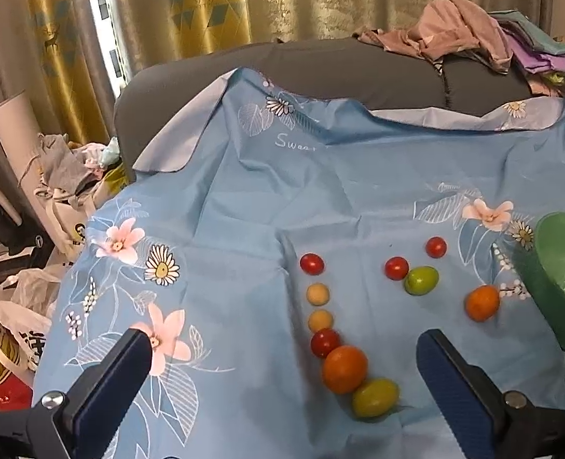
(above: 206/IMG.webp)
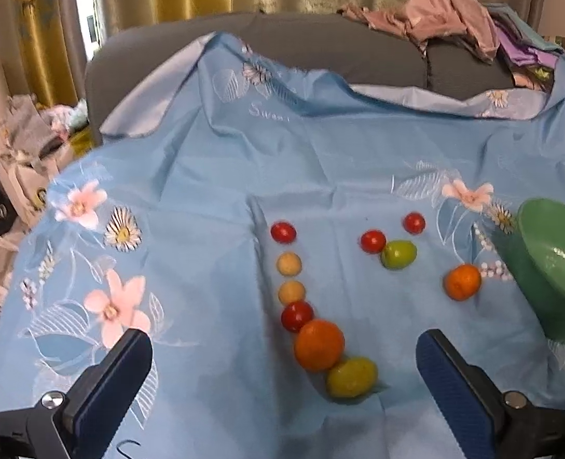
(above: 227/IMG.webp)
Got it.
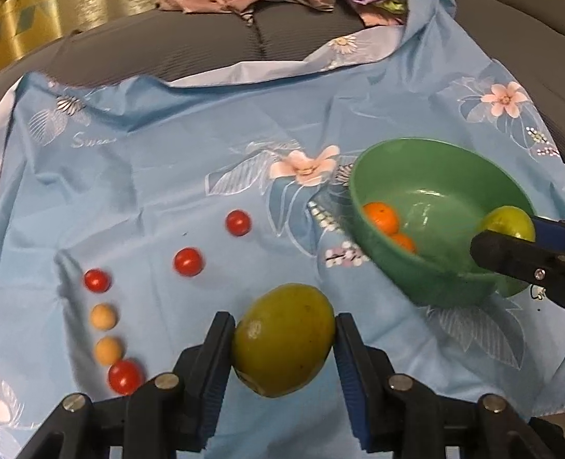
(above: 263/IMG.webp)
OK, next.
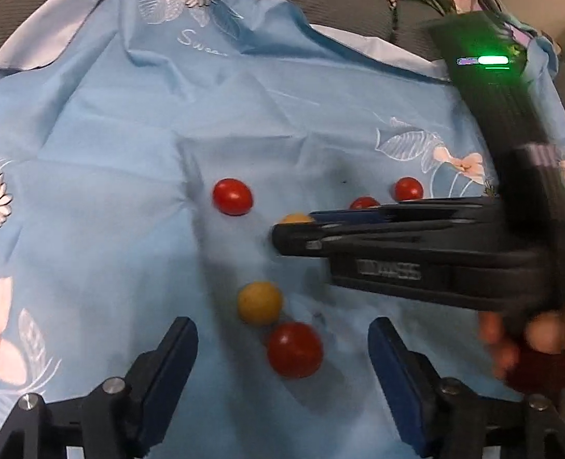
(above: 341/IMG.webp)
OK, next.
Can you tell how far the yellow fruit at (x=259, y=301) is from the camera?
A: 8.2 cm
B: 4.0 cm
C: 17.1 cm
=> C
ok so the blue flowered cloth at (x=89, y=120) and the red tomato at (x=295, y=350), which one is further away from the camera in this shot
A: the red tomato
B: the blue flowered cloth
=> B
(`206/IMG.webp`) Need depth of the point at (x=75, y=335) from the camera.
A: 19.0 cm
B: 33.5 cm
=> B
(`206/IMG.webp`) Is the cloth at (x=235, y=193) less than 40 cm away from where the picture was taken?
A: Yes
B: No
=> B
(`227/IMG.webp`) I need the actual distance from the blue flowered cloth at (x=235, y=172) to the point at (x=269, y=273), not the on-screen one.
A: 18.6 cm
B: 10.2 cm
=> A
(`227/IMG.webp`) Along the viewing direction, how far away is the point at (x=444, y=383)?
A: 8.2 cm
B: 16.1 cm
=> A
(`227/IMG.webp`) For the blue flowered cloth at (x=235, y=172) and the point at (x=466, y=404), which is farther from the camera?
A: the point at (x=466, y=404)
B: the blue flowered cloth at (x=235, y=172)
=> B
